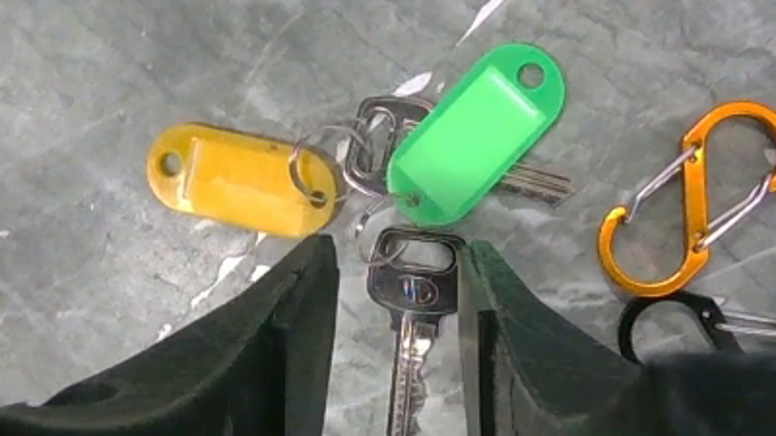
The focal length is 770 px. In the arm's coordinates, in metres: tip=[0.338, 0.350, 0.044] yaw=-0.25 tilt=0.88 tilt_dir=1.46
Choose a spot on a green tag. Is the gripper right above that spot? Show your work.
Green tag: at (495, 115)
Where the gripper would land: (432, 230)
Gap right in the picture: about 0.014 m
Gap up in the picture: about 0.026 m
Picture right, in the arm's axes = (cos(yaw), sin(yaw)) = (cos(-0.25), sin(-0.25)) = (0.969, -0.247)
Picture up, in the arm's axes = (-sin(yaw), cos(yaw)) = (0.247, 0.969)
Move = gap right * picture right + gap up * picture up = 0.014 * (0.969, -0.247) + 0.026 * (0.247, 0.969) = (0.020, 0.022) m
Target = tip + move = (0.338, 0.350) + (0.020, 0.022) = (0.358, 0.372) m
Distance to move = sqrt(0.020^2 + 0.022^2) = 0.030 m
Lined up (within 0.02 m)? 0.030 >= 0.02, so no
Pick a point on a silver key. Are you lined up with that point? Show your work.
Silver key: at (418, 295)
Where the gripper would land: (432, 230)
Gap right in the picture: about -0.004 m
Gap up in the picture: about -0.016 m
Picture right, in the arm's axes = (cos(yaw), sin(yaw)) = (cos(-0.25), sin(-0.25)) = (0.969, -0.247)
Picture up, in the arm's axes = (-sin(yaw), cos(yaw)) = (0.247, 0.969)
Move = gap right * picture right + gap up * picture up = -0.004 * (0.969, -0.247) + (-0.016) * (0.247, 0.969) = (-0.008, -0.015) m
Target = tip + move = (0.338, 0.350) + (-0.008, -0.015) = (0.330, 0.335) m
Distance to move = sqrt((-0.008)^2 + (-0.015)^2) = 0.017 m
Lined up (within 0.02 m)? 0.017 < 0.02, so yes
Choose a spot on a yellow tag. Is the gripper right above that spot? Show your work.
Yellow tag: at (227, 175)
Where the gripper would land: (432, 230)
Gap right in the picture: about -0.051 m
Gap up in the picture: about 0.012 m
Picture right, in the arm's axes = (cos(yaw), sin(yaw)) = (cos(-0.25), sin(-0.25)) = (0.969, -0.247)
Picture up, in the arm's axes = (-sin(yaw), cos(yaw)) = (0.247, 0.969)
Move = gap right * picture right + gap up * picture up = -0.051 * (0.969, -0.247) + 0.012 * (0.247, 0.969) = (-0.046, 0.024) m
Target = tip + move = (0.338, 0.350) + (-0.046, 0.024) = (0.292, 0.374) m
Distance to move = sqrt((-0.046)^2 + 0.024^2) = 0.052 m
Lined up (within 0.02 m)? 0.052 >= 0.02, so no
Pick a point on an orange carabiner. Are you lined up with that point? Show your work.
Orange carabiner: at (703, 231)
Where the gripper would land: (432, 230)
Gap right in the picture: about 0.059 m
Gap up in the picture: about 0.002 m
Picture right, in the arm's axes = (cos(yaw), sin(yaw)) = (cos(-0.25), sin(-0.25)) = (0.969, -0.247)
Picture up, in the arm's axes = (-sin(yaw), cos(yaw)) = (0.247, 0.969)
Move = gap right * picture right + gap up * picture up = 0.059 * (0.969, -0.247) + 0.002 * (0.247, 0.969) = (0.058, -0.013) m
Target = tip + move = (0.338, 0.350) + (0.058, -0.013) = (0.396, 0.337) m
Distance to move = sqrt(0.058^2 + (-0.013)^2) = 0.059 m
Lined up (within 0.02 m)? 0.059 >= 0.02, so no
